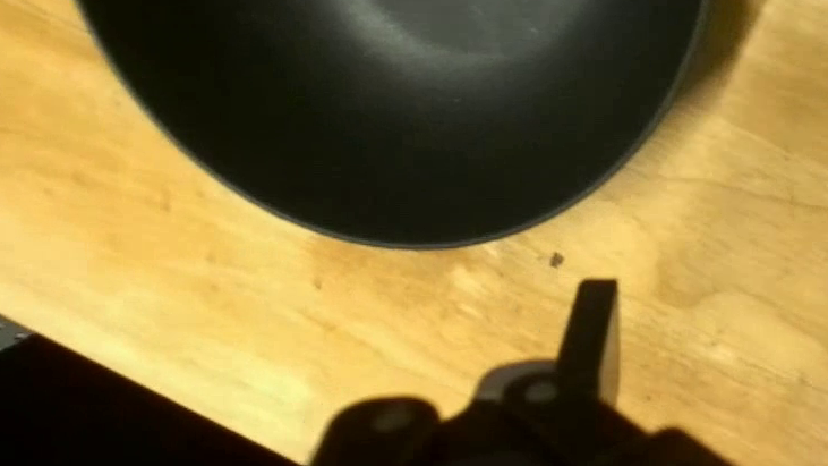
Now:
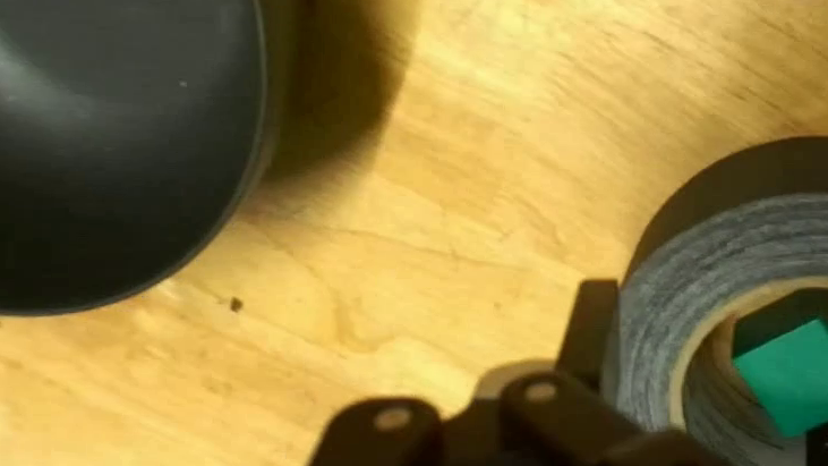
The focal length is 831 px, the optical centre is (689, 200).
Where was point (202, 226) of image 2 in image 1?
[601, 155]
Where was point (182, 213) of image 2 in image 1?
[559, 150]
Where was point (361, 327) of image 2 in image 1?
[684, 280]
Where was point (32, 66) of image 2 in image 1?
[387, 18]
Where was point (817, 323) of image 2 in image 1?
out of view
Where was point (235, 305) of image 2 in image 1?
[555, 260]
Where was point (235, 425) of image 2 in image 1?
hidden
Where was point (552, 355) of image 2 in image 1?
out of view
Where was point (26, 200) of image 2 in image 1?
[390, 147]
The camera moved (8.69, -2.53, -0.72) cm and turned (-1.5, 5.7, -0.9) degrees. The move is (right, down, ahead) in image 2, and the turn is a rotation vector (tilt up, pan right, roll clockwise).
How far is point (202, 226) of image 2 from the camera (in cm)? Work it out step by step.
In image 1: (601, 155)
Lens distortion: small
Corrected for the turn = (601, 155) rotated by (1.5, -5.7, 0.9) degrees = (517, 130)
Shift in x = 517 - 202 = 315 px
Pixels from centre = 517 - 689 = -172 px
Depth = (focal length * move right - pixels from centre * move ahead) / shift = (831 * 8.69 - (-172) * (-0.72)) / 315 = (7221.39 - 123.84) / 315 = 7097.55 / 315 = 22.5 cm
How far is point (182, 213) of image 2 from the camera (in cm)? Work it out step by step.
In image 1: (559, 150)
Lens distortion: small
Corrected for the turn = (559, 150) rotated by (1.5, -5.7, 0.9) degrees = (473, 124)
Shift in x = 473 - 182 = 291 px
Pixels from centre = 473 - 689 = -216 px
Depth = (focal length * move right - pixels from centre * move ahead) / shift = (831 * 8.69 - (-216) * (-0.72)) / 291 = (7221.39 - 155.52) / 291 = 7065.87 / 291 = 24.3 cm
